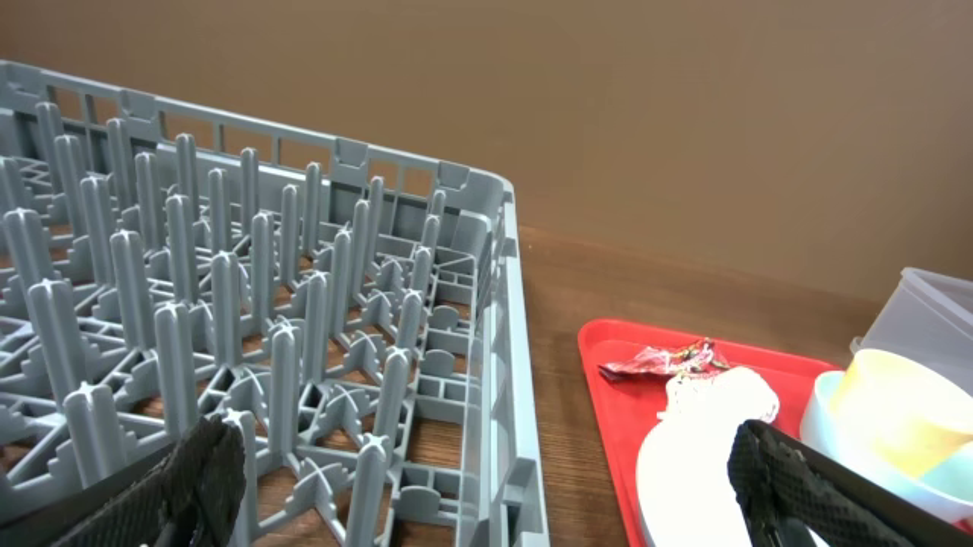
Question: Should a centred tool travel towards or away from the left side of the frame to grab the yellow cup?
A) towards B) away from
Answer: B) away from

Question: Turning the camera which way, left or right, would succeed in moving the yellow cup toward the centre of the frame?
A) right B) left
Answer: A) right

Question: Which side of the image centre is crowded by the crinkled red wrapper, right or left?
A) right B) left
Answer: A) right

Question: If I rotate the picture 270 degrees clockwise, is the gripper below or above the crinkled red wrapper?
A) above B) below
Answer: B) below

